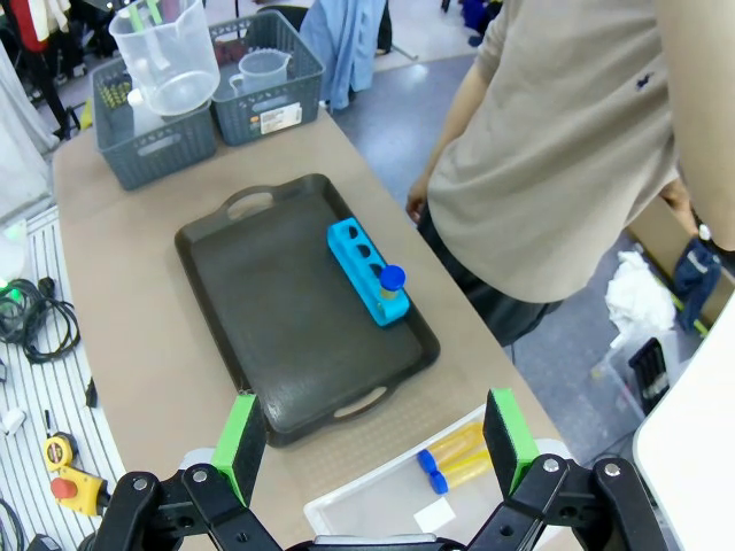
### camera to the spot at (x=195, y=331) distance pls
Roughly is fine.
About 24in.

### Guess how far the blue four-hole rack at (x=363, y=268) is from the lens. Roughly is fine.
Roughly 24in from the viewpoint.

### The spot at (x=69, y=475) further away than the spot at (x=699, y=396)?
No.

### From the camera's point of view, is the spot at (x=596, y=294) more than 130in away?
No.

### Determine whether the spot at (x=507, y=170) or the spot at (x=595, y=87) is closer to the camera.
The closer one is the spot at (x=595, y=87).

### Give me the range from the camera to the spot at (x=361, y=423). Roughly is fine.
Estimated at 22in.

